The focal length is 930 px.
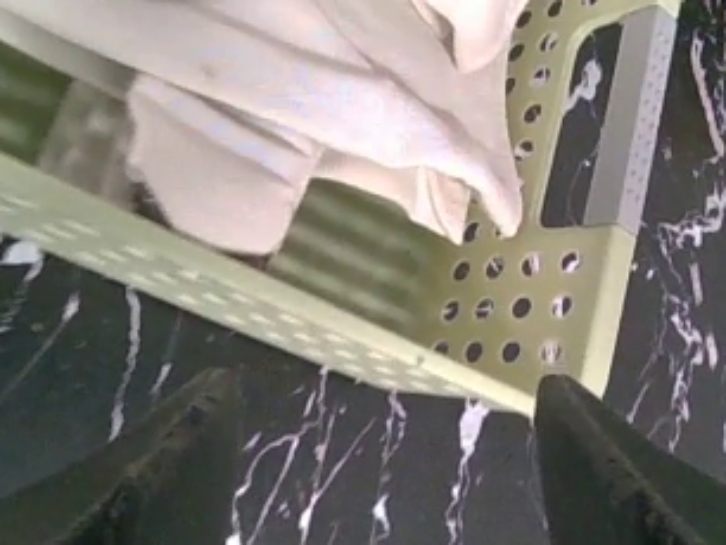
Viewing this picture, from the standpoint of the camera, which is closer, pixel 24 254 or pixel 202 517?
pixel 202 517

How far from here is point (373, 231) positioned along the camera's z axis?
316mm

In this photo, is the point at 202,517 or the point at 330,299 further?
the point at 330,299

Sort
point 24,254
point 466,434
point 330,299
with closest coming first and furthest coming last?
point 24,254, point 330,299, point 466,434

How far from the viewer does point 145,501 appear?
98 millimetres

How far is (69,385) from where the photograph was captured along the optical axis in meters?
0.26

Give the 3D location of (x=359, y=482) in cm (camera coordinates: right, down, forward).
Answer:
(-0.1, 7.1, 31.6)

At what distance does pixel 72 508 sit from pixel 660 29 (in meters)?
0.26

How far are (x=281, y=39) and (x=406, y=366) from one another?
3.71 inches

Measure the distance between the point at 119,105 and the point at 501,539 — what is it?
216 millimetres

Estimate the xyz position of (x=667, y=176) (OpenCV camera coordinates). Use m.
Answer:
(0.145, -0.046, 0.438)

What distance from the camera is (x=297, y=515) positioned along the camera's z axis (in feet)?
0.99

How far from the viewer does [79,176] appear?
240 millimetres

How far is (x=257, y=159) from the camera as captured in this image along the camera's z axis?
0.23 metres

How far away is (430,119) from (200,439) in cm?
17.1

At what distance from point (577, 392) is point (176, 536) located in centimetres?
5.9

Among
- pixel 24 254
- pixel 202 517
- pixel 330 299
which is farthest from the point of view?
pixel 330 299

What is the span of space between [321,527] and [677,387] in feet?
0.67

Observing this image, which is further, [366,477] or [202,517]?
[366,477]

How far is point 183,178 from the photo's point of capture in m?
0.21

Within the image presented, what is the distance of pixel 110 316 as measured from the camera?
0.27 m

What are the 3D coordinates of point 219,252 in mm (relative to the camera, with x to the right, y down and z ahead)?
(-32, -4, 207)

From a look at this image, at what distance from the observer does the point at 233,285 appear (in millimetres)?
203
